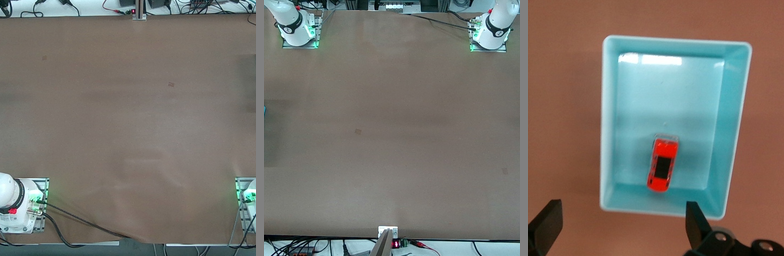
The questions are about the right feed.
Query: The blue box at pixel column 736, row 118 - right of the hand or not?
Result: yes
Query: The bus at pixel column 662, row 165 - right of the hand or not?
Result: yes
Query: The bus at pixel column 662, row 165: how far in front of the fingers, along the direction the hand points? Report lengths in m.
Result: 0.268 m
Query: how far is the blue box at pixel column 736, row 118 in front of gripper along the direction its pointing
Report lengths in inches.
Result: 8.4 in
